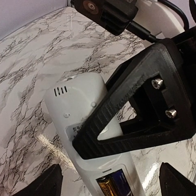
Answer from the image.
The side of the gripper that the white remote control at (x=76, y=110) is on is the left.
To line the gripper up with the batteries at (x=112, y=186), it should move 0.2cm to the right and 1.3cm down.
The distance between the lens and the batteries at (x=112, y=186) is 9.4cm.
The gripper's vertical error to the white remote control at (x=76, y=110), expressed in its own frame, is 4.7cm up.
